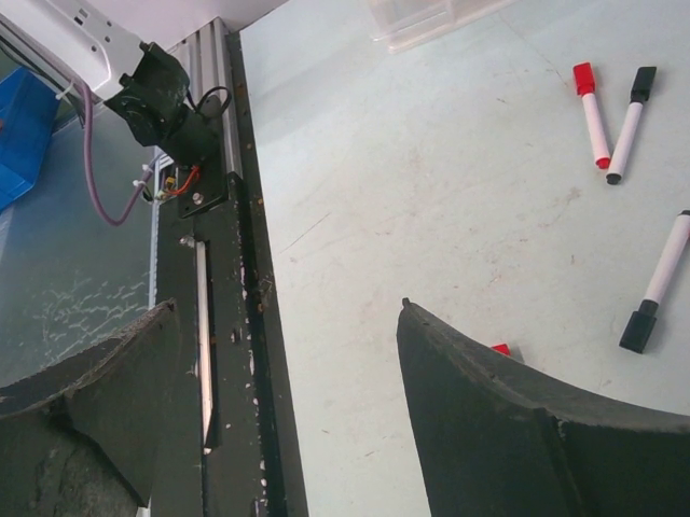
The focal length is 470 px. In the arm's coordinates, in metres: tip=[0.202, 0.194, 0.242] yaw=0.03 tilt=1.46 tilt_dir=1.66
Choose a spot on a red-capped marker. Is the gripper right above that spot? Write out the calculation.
Red-capped marker: pixel (585, 85)
Spot straight below the gripper: (444, 436)
Gap right in the image: about 0.166 m
Gap up in the image: about 0.259 m
Image right, in the arm's axes = (cos(yaw), sin(yaw)) = (cos(0.03), sin(0.03)) = (1.000, 0.030)
Image up, in the arm's axes = (-sin(yaw), cos(yaw)) = (-0.030, 1.000)
Move = gap right * image right + gap up * image up = 0.166 * (1.000, 0.030) + 0.259 * (-0.030, 1.000) = (0.158, 0.264) m
Target = tip + move = (0.202, 0.194) + (0.158, 0.264) = (0.360, 0.458) m
Length of the move = sqrt(0.158^2 + 0.264^2) = 0.308 m
Lined up (within 0.02 m)? 0.308 >= 0.02, so no
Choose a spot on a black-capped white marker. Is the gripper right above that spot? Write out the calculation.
Black-capped white marker: pixel (643, 83)
Spot straight below the gripper: (444, 436)
Gap right in the image: about 0.200 m
Gap up in the image: about 0.239 m
Image right, in the arm's axes = (cos(yaw), sin(yaw)) = (cos(0.03), sin(0.03)) = (1.000, 0.030)
Image up, in the arm's axes = (-sin(yaw), cos(yaw)) = (-0.030, 1.000)
Move = gap right * image right + gap up * image up = 0.200 * (1.000, 0.030) + 0.239 * (-0.030, 1.000) = (0.193, 0.245) m
Target = tip + move = (0.202, 0.194) + (0.193, 0.245) = (0.395, 0.439) m
Length of the move = sqrt(0.193^2 + 0.245^2) = 0.312 m
Lined up (within 0.02 m)? 0.312 >= 0.02, so no
